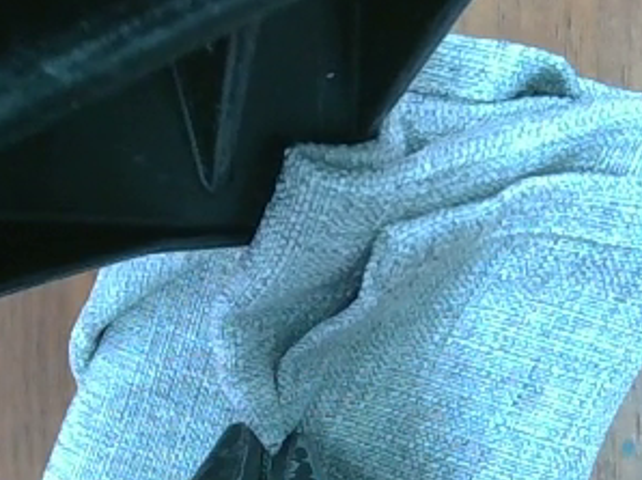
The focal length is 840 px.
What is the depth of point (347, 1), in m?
0.09
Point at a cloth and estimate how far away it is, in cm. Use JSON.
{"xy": [444, 300], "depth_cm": 13.8}
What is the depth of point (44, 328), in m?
0.17
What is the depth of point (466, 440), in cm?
14.0
